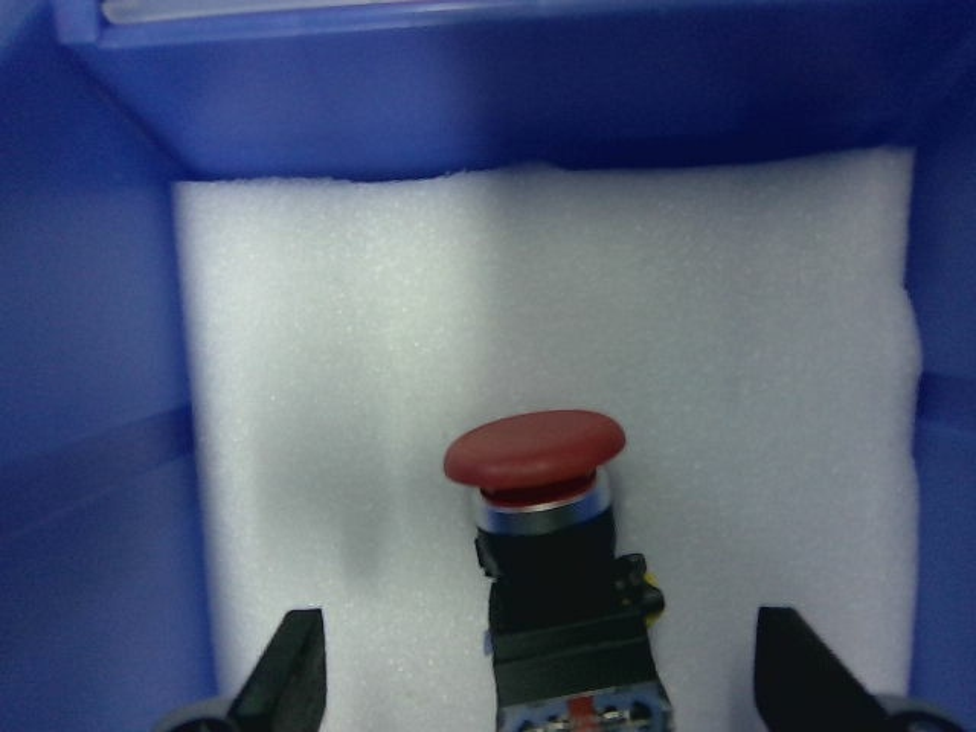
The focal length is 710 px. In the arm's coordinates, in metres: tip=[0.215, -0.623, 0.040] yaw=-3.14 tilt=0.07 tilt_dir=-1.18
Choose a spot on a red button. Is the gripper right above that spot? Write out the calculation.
Red button: at (540, 456)
Spot straight below the gripper: (546, 622)
Gap right in the picture ≈ -0.001 m
Gap up in the picture ≈ 0.041 m
Picture right, in the arm's axes = (cos(yaw), sin(yaw)) = (cos(-3.14), sin(-3.14)) = (-1.000, -0.002)
Picture up, in the arm's axes = (-sin(yaw), cos(yaw)) = (0.002, -1.000)
Move = gap right × picture right + gap up × picture up = -0.001 × (-1.000, -0.002) + 0.041 × (0.002, -1.000) = (0.001, -0.041) m
Target = tip + move = (0.215, -0.623) + (0.001, -0.041) = (0.216, -0.664) m
Length of the move = √(0.001² + (-0.041)²) = 0.041 m
Lined up (within 0.02 m)? 0.041 ≥ 0.02, so no
